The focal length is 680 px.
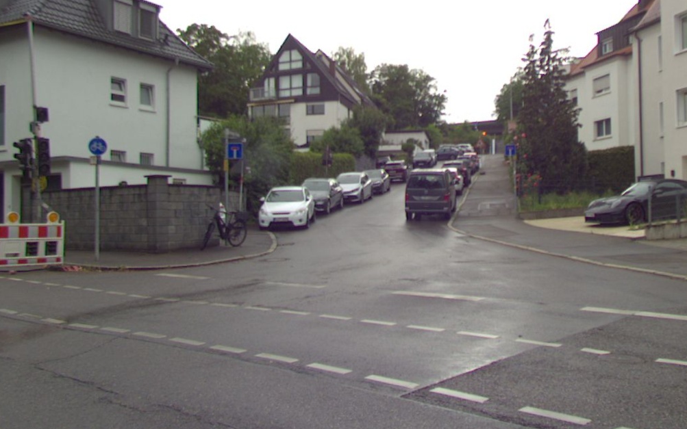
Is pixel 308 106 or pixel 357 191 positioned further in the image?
pixel 308 106

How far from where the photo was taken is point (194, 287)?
1217 cm

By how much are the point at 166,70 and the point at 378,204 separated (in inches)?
499

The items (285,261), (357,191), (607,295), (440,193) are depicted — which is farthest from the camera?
(357,191)

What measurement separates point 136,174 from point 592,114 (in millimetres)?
32224

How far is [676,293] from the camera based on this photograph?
922cm

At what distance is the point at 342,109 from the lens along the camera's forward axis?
233 ft

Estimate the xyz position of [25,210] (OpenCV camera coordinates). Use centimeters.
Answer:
(-948, -13, 2123)

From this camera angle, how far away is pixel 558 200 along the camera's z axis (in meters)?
27.8

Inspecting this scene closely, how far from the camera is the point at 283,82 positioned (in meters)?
70.7

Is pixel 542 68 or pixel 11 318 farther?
pixel 542 68

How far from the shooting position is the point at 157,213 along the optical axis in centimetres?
1760

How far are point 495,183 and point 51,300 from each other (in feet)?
123

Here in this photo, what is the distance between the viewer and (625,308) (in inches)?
328

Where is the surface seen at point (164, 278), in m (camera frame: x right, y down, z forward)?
(-3.50, 1.23, 13.82)

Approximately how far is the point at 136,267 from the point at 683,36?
77.9ft

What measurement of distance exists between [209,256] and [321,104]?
5290cm

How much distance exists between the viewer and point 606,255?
1497 centimetres

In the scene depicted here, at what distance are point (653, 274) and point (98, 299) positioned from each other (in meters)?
9.22

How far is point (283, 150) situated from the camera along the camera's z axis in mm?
28604

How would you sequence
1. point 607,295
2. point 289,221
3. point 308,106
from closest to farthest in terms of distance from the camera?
point 607,295 → point 289,221 → point 308,106

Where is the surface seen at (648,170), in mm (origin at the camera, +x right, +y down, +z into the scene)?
(14486, -2045, 31493)

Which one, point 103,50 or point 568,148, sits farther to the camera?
point 568,148
